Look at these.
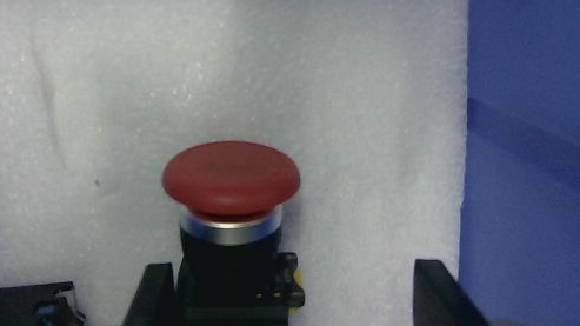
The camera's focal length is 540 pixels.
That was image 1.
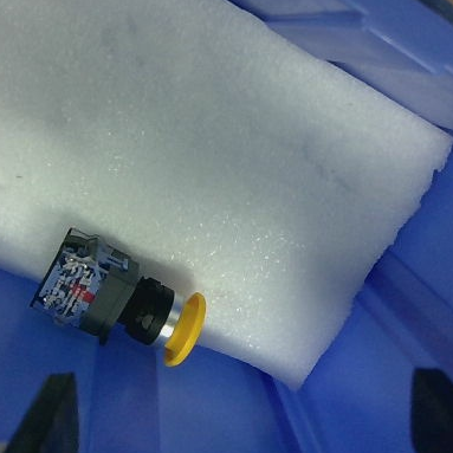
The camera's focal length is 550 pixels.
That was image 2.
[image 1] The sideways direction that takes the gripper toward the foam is left.
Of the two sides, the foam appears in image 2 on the left.
